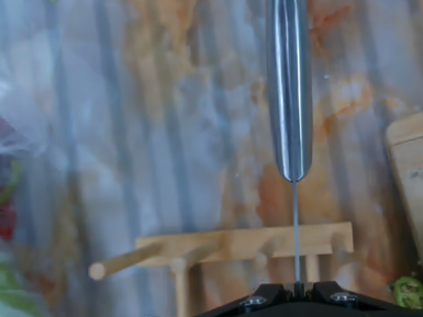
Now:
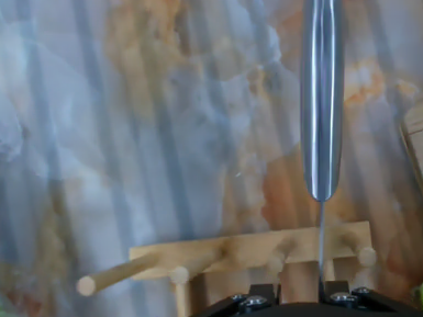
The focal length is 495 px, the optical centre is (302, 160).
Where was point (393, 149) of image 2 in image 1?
[378, 158]
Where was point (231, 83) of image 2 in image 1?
[234, 93]
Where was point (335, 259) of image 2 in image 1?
[319, 255]
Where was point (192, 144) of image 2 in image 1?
[197, 146]
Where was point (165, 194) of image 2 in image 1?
[170, 190]
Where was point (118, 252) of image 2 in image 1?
[126, 241]
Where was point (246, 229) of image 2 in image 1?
[242, 225]
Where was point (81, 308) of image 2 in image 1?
[90, 290]
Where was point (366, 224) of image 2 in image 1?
[349, 224]
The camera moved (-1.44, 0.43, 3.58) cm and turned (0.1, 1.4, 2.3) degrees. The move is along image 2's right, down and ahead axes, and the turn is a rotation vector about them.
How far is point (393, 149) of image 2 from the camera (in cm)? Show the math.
In image 1: (378, 158)
Lens distortion: small
Without the rotation = (378, 158) rotated by (-0.1, -1.4, -2.3) degrees = (366, 156)
Parallax in x = 366 - 393 = -27 px
Pixels from centre = 366 - 302 = 64 px
Depth = (focal length * move right - pixels from centre * move ahead) / parallax = (495 * (-1.44) - 64 * 3.58) / (-27) = (-712.8 - 229.12) / (-27) = -941.92 / (-27) = 34.9 cm
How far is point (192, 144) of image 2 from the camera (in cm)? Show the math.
In image 1: (197, 146)
Lens distortion: small
Without the rotation = (197, 146) rotated by (-0.1, -1.4, -2.3) degrees = (184, 151)
Parallax in x = 184 - 192 = -8 px, too small to triangulate
Depth by eye ≈ 34.5 cm
